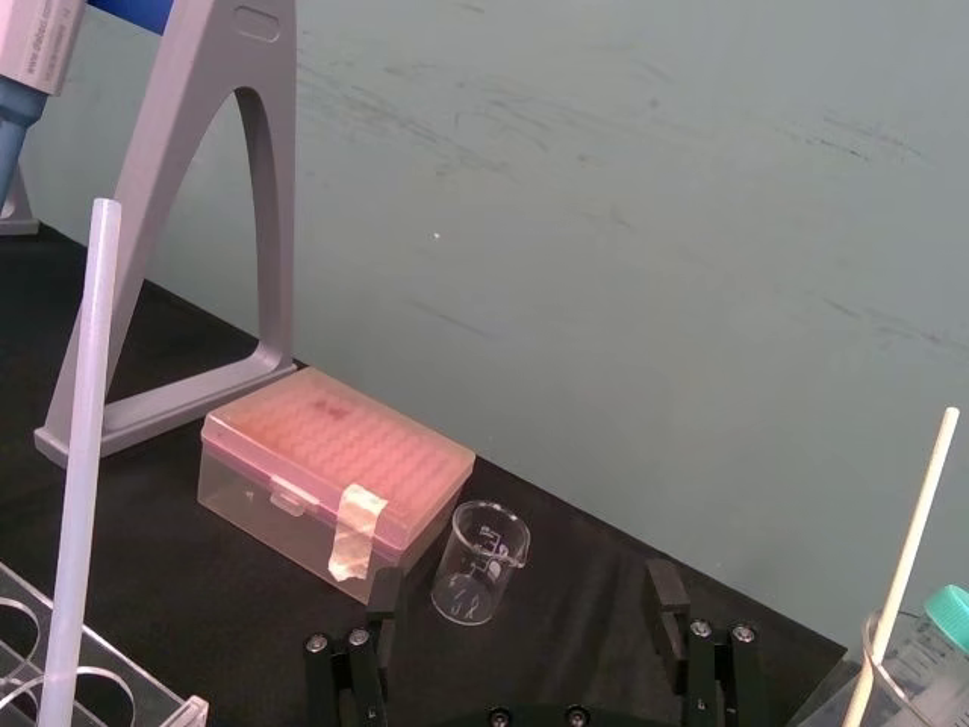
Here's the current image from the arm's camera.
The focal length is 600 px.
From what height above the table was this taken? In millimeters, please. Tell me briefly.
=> It's 235 mm up.
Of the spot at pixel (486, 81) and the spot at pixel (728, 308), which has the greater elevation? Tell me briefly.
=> It's the spot at pixel (486, 81).
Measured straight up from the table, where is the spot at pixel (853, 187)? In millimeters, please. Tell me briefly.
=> Its height is 250 mm.
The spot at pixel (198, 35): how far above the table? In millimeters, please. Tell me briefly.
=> Its height is 209 mm.
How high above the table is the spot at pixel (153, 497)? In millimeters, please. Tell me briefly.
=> It's 0 mm up.
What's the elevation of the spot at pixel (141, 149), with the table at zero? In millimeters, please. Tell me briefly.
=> Its height is 157 mm.
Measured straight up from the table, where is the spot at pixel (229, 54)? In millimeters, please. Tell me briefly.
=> Its height is 204 mm.
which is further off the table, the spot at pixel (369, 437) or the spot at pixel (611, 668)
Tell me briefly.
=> It's the spot at pixel (369, 437).
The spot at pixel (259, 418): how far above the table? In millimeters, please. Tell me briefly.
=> It's 53 mm up.
